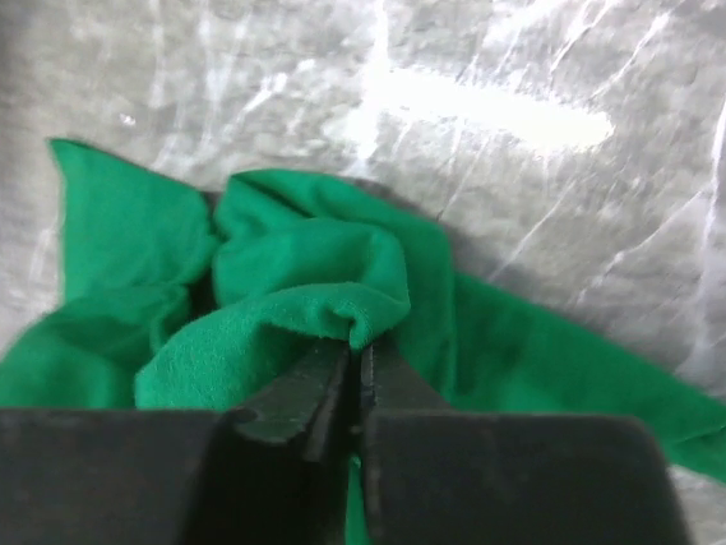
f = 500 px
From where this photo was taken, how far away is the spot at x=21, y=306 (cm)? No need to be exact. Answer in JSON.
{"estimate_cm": 36}

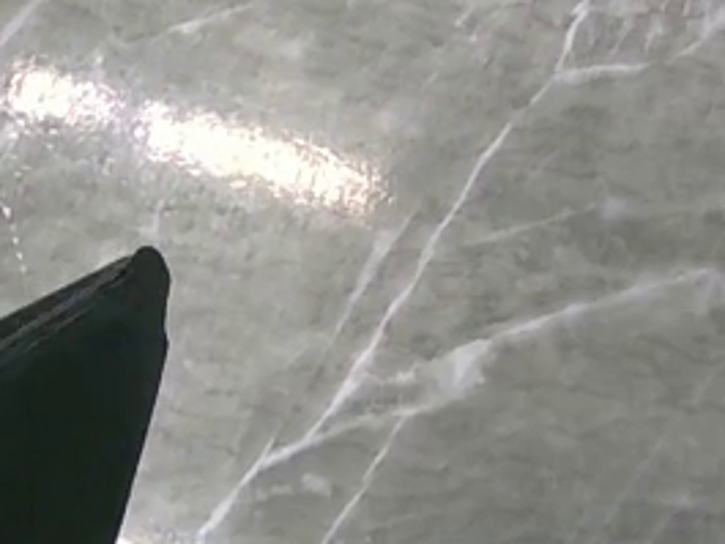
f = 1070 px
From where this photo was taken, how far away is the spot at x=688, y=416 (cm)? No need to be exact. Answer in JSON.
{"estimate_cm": 33}

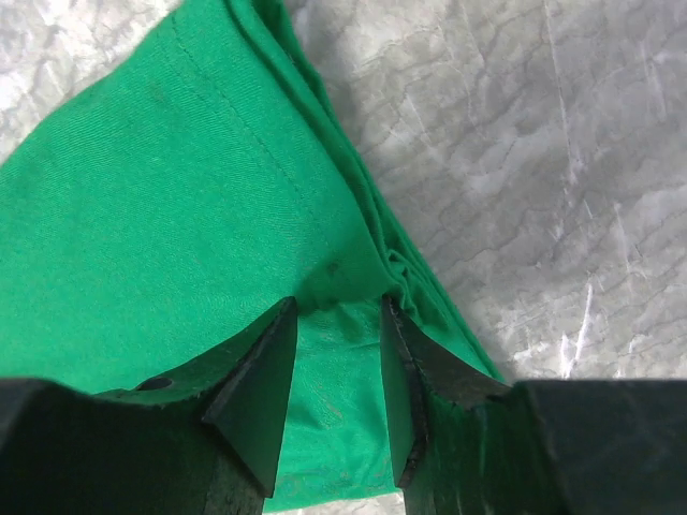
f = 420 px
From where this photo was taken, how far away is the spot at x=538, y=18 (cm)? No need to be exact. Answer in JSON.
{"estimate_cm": 10}

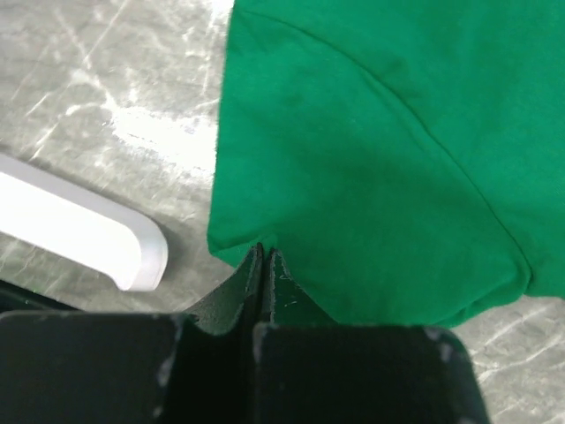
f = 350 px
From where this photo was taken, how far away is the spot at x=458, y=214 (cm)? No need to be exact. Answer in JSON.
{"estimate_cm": 18}

